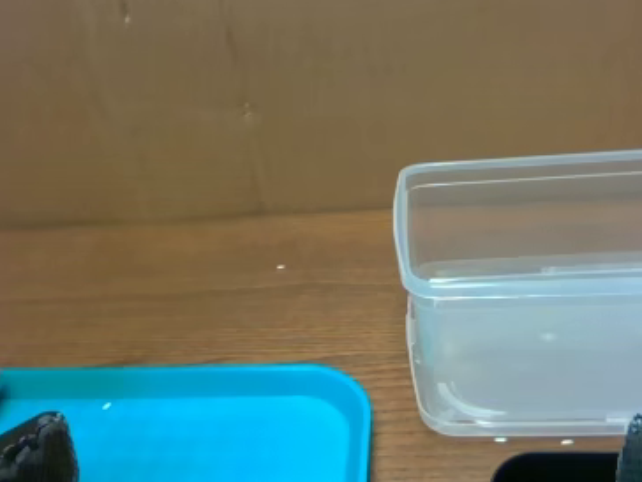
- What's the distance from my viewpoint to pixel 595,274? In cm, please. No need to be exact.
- The camera is 45 centimeters from pixel 595,274.
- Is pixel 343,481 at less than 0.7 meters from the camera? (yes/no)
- Yes.
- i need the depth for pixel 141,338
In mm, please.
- Looks like 467 millimeters.
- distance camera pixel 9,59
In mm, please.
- Its depth is about 604 millimeters.
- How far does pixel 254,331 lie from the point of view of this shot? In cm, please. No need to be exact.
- Looks like 46 centimeters.
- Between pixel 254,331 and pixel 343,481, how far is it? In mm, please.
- 167 millimeters or so.
